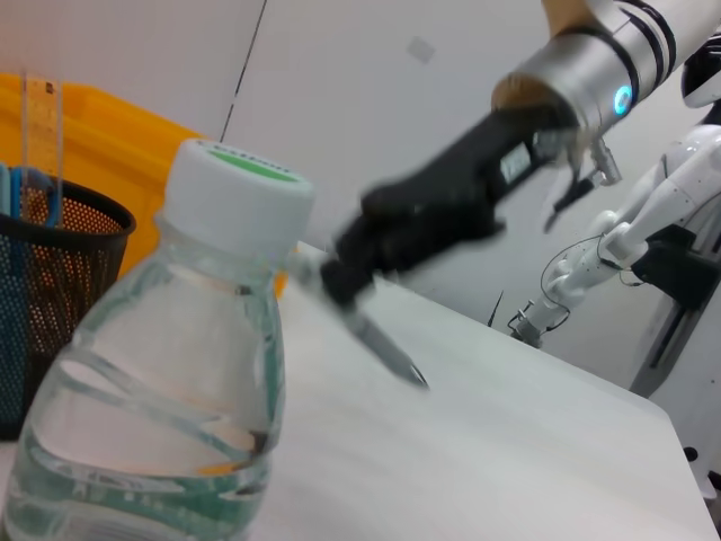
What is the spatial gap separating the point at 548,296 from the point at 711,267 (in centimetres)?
39.6

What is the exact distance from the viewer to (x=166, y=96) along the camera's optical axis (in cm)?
70.6

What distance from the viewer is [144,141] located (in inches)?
21.09

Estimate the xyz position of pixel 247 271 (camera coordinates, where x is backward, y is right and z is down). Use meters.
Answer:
(-0.151, -0.023, 0.000)

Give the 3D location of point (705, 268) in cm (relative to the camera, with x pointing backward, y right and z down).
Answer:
(-173.2, 88.1, -1.1)

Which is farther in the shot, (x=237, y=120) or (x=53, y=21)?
(x=237, y=120)

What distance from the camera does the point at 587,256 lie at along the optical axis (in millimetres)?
1754

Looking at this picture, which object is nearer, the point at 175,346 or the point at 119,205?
the point at 175,346

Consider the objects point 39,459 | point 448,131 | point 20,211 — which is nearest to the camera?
point 39,459

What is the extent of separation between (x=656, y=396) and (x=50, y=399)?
1.877 m

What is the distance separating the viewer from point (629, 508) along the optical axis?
1.582 feet

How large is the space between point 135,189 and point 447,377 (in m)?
0.312

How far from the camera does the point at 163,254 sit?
0.152m

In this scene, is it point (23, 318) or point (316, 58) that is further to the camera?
point (316, 58)

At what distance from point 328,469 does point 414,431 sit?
0.327ft

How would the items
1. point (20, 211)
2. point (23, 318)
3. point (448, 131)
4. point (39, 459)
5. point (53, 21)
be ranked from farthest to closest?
point (448, 131), point (53, 21), point (20, 211), point (23, 318), point (39, 459)

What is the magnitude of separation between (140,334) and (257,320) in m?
0.026

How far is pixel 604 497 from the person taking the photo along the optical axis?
483 mm

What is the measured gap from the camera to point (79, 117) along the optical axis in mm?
543

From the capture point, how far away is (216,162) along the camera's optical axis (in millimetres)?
142

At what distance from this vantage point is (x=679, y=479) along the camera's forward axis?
0.567m

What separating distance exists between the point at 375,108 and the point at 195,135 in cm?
33.4

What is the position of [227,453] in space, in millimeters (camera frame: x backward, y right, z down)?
(-155, -28, 41)
